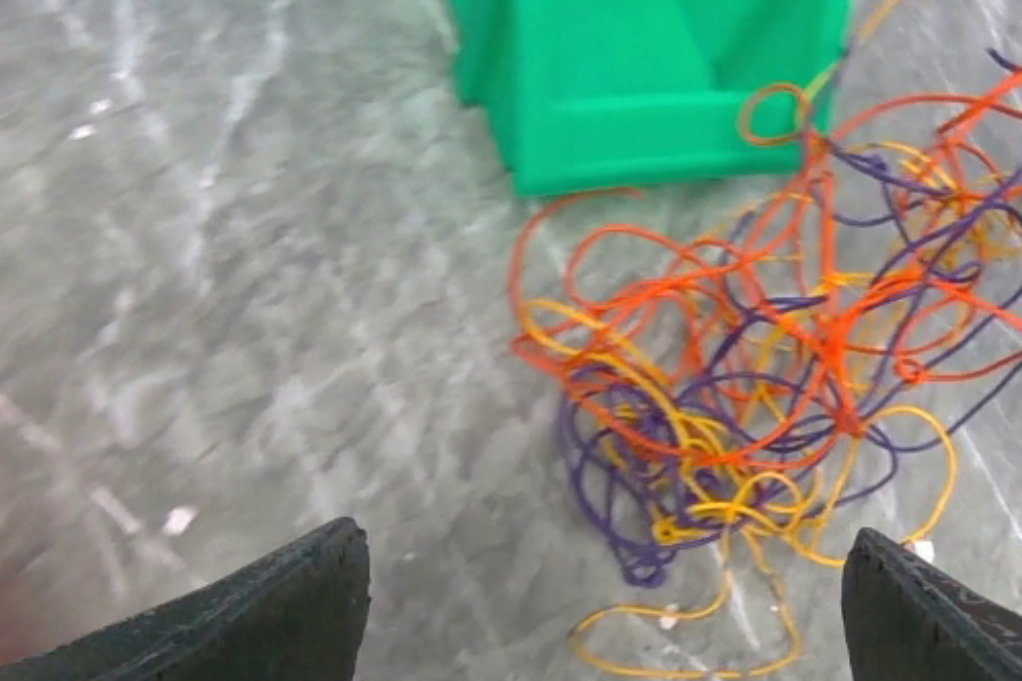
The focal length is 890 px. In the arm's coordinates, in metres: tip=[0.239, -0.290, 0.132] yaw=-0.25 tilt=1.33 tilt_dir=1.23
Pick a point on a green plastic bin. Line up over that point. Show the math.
Green plastic bin: pixel (629, 33)
Spot straight below the gripper: (463, 661)
Offset right in the image ≈ 0.039 m
Offset up in the image ≈ 0.247 m
Image right, in the arm's axes = (cos(yaw), sin(yaw)) = (cos(-0.25), sin(-0.25)) = (0.969, -0.247)
Image up, in the arm's axes = (-sin(yaw), cos(yaw)) = (0.247, 0.969)
Move = offset right × image right + offset up × image up = 0.039 × (0.969, -0.247) + 0.247 × (0.247, 0.969) = (0.099, 0.230) m
Target = tip + move = (0.239, -0.290) + (0.099, 0.230) = (0.338, -0.060) m
Distance to move = √(0.099² + 0.230²) = 0.250 m
Lined up before moving (within 0.02 m)? 0.250 ≥ 0.02, so no
